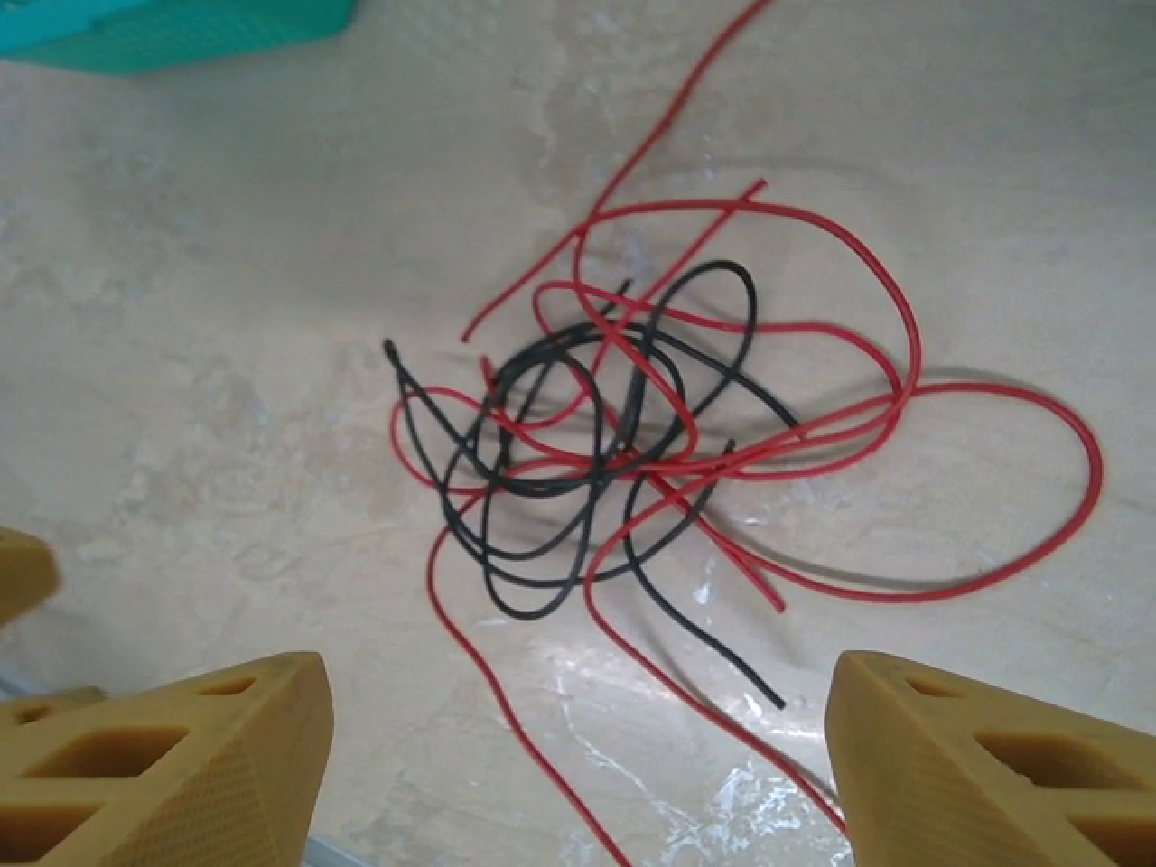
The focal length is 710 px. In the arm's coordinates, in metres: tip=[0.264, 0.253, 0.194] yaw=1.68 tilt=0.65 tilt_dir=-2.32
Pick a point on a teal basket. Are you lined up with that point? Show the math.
Teal basket: at (46, 37)
Going straight down, the gripper lands at: (805, 526)
Offset right in the picture ~ -0.268 m
Offset up in the picture ~ 0.189 m
Picture right, in the arm's axes = (cos(yaw), sin(yaw)) = (cos(1.68), sin(1.68)) = (-0.109, 0.994)
Picture up, in the arm's axes = (-sin(yaw), cos(yaw)) = (-0.994, -0.109)
Move = offset right * picture right + offset up * picture up = -0.268 * (-0.109, 0.994) + 0.189 * (-0.994, -0.109) = (-0.159, -0.287) m
New position = tip + move = (0.264, 0.253) + (-0.159, -0.287) = (0.105, -0.034) m
Distance to move = sqrt((-0.159)**2 + (-0.287)**2) = 0.328 m
Lined up (within 0.02 m)? 0.328 >= 0.02, so no
